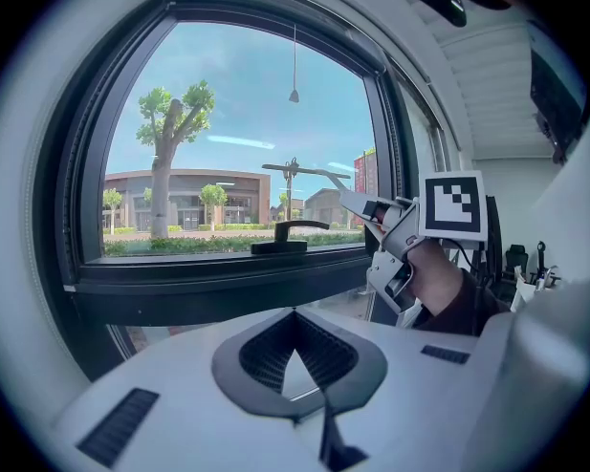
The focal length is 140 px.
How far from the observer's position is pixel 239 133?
283mm

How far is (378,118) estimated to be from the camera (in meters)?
0.42

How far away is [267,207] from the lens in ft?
1.07

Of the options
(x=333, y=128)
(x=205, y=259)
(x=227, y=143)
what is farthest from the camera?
(x=333, y=128)

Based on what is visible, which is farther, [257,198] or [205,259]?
[257,198]

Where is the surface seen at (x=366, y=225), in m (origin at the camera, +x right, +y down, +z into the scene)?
(0.116, -0.017, 0.221)

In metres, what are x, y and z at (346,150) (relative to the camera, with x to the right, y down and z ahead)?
(0.168, -0.280, 0.422)

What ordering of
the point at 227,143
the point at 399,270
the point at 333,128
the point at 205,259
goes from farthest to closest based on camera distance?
the point at 333,128 > the point at 227,143 > the point at 205,259 > the point at 399,270

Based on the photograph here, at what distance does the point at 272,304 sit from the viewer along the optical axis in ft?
0.78

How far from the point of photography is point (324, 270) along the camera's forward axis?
0.28 metres

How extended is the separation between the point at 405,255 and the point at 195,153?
397mm

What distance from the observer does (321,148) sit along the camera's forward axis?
381mm

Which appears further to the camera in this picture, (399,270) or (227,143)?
(227,143)

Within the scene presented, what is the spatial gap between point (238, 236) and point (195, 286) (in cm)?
14.0

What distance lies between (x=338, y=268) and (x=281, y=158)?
29.1 cm

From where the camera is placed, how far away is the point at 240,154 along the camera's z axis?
0.29m

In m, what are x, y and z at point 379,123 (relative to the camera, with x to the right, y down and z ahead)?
(0.318, -0.427, 0.427)

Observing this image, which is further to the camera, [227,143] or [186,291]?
[227,143]

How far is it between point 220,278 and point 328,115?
532 mm

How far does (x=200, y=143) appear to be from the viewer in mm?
249

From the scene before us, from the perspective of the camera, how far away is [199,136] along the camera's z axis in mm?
245

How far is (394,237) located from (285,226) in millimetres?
199

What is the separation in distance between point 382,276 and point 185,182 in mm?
377
